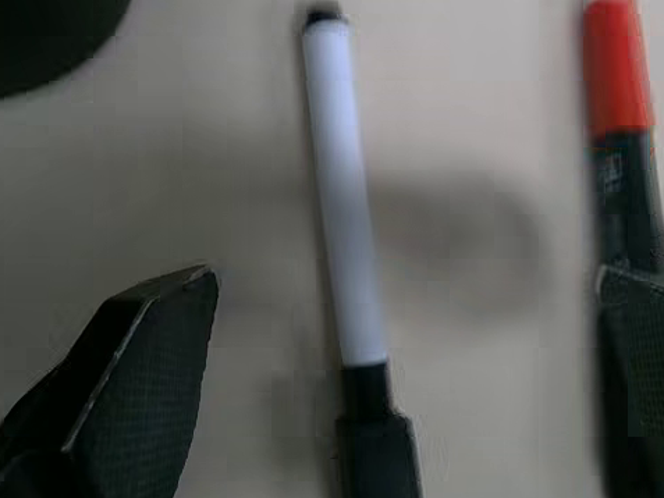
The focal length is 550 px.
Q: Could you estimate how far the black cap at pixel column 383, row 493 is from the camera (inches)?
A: 4
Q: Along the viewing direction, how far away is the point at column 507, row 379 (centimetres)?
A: 11
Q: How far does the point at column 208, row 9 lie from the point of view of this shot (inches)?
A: 4
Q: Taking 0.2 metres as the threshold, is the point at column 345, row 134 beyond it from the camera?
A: no
